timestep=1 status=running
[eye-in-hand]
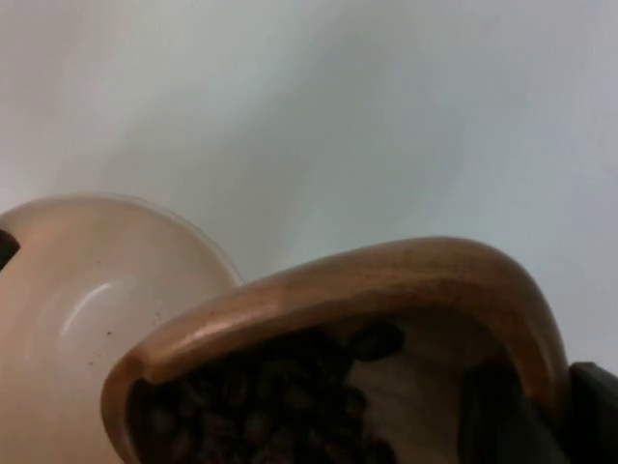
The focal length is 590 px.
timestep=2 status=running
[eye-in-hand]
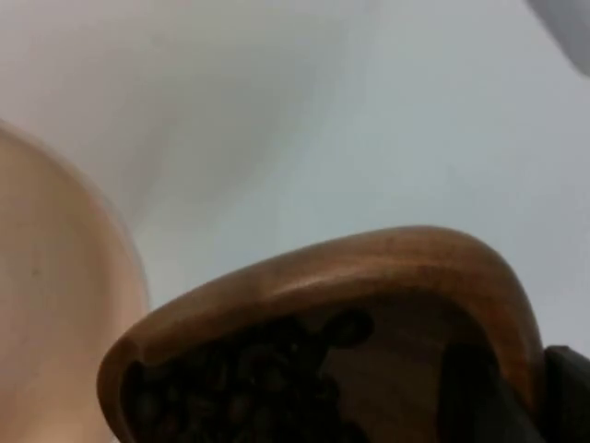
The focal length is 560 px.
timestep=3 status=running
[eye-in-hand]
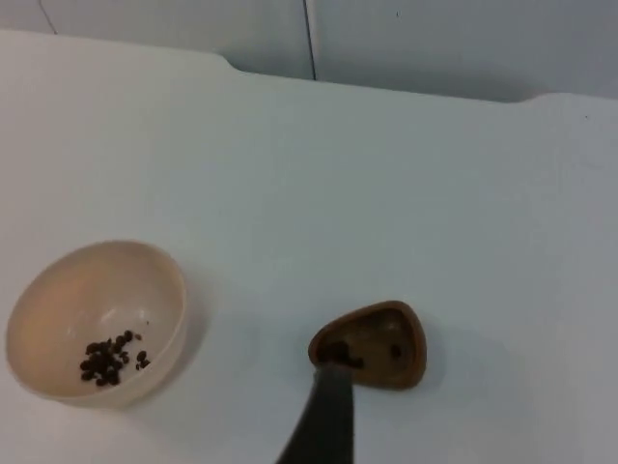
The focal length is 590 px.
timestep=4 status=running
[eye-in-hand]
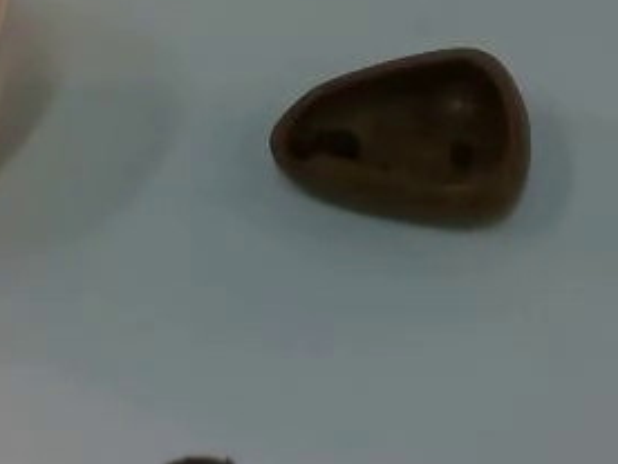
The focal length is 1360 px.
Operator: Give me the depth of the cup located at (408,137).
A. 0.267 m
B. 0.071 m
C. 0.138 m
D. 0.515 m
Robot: D
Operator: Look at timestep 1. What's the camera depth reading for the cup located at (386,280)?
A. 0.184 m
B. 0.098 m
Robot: B
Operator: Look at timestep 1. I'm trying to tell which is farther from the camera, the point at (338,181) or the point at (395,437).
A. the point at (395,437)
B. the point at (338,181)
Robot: B
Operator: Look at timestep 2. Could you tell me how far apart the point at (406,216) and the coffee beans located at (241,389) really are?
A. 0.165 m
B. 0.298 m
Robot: B
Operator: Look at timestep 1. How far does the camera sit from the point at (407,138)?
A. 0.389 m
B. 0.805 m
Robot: A
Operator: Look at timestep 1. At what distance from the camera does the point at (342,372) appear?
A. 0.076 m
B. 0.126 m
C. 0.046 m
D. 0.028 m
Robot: B
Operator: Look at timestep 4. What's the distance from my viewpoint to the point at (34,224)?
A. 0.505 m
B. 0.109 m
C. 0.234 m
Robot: A
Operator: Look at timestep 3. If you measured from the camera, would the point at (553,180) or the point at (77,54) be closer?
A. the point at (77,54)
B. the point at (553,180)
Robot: B
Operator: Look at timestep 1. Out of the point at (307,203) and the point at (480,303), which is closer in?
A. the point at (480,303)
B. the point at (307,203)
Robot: A
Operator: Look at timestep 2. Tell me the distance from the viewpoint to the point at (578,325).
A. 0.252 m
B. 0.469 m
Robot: B
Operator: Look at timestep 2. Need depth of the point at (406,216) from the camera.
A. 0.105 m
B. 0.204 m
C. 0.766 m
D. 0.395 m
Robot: D
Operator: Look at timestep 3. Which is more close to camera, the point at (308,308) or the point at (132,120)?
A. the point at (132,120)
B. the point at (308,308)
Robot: B
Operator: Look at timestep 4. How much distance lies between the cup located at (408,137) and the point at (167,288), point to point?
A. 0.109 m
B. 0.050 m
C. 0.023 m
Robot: A
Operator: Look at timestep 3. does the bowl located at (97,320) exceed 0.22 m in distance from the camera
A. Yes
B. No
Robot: A
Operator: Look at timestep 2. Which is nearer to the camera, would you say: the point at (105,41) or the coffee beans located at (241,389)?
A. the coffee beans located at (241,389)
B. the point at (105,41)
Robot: A
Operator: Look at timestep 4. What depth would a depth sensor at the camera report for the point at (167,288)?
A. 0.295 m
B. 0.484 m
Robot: B
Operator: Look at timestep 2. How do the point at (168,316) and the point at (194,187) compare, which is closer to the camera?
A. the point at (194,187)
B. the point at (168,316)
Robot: B
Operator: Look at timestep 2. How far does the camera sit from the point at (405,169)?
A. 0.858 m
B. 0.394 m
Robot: B
